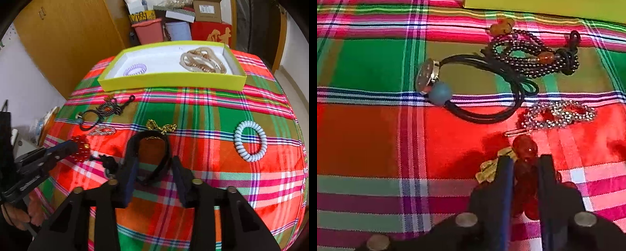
Check which of the surface at (599, 40) and the blue bead at pixel (440, 94) is farther from the camera. -> the surface at (599, 40)
Estimate the true distance between the red-green-pink plaid tablecloth at pixel (343, 136) and the surface at (359, 223). Report lengths in metres. Roughly is fine. -> 0.05 m
Could you estimate how far the surface at (359, 223) is from the camera? Report lengths in metres. Roughly is fine. -> 0.12 m
What depth does the camera see the red-green-pink plaid tablecloth at pixel (343, 136) at? Report lengths in metres. Roughly is fine. -> 0.14 m
What's the depth of the surface at (436, 43) in this frame? Report lengths in metres. Roughly is fine. -> 0.18 m
Looking at this photo, what's the depth of the surface at (467, 198)? Report lengths in metres. Roughly is fine. -> 0.14 m
depth from camera for the surface at (370, 34)
Report lengths in metres. Roughly is fine. -> 0.18 m
How much distance lies between the surface at (420, 54) and the blue bead at pixel (440, 94), point to point? Report lengths in metres. Roughly is fine. -> 0.04 m
